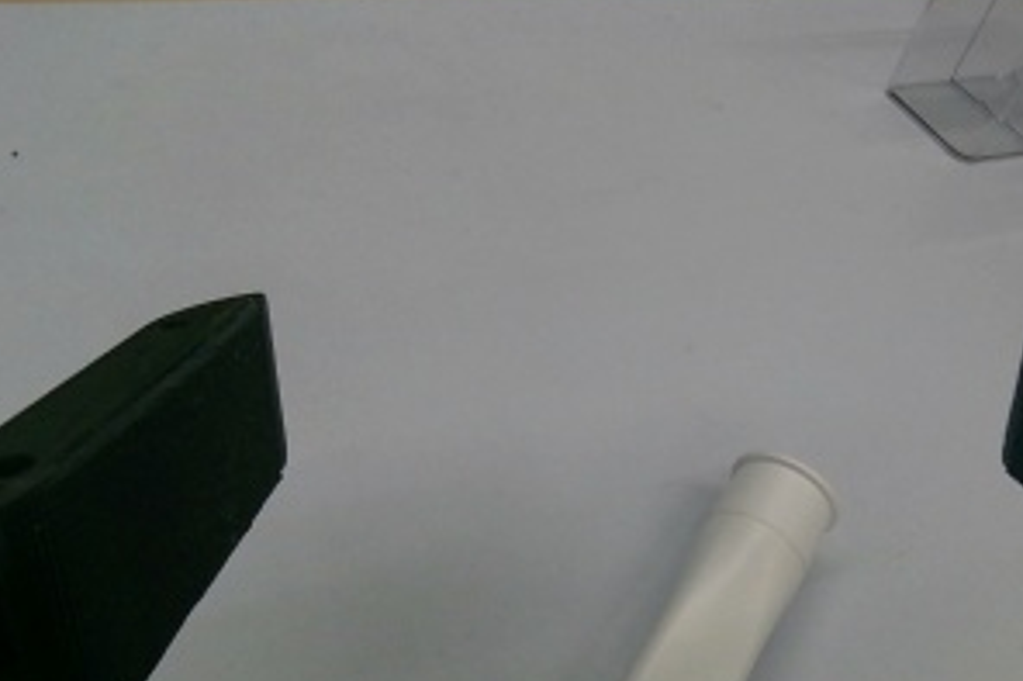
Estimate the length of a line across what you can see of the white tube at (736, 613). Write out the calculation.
Real size ≈ 2.1 cm
Opposite edges: (680, 584), (772, 632)
Apparent size = √((772 - 680)² + (632 - 584)²) = 104 px
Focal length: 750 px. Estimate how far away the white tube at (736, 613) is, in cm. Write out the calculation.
Distance from the camera = focal length · real size / apparent size = 750 · 2.1 / 104 = 15.1 cm
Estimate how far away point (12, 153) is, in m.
0.242
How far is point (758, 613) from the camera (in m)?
0.155
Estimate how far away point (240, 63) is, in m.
0.293
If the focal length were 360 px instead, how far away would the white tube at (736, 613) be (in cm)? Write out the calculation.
Distance from the camera = focal length · real size / apparent size = 360 · 2.1 / 104 = 7.3 cm
